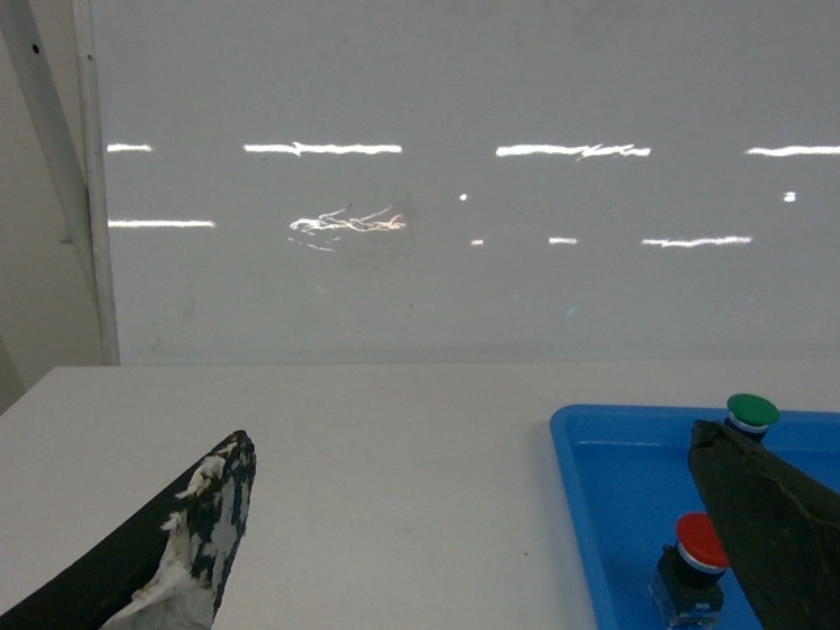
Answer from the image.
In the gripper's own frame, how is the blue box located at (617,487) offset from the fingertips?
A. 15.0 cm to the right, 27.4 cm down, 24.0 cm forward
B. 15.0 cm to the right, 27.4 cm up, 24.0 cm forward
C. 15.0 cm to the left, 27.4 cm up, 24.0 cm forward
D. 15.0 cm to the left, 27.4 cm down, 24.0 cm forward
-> A
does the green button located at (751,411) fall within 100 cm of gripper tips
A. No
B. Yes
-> B
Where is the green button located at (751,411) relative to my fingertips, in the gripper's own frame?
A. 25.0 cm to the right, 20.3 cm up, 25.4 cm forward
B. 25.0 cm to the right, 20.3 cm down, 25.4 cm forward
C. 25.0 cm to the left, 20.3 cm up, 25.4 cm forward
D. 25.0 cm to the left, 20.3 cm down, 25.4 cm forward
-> B
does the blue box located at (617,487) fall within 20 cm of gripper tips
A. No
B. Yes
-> A
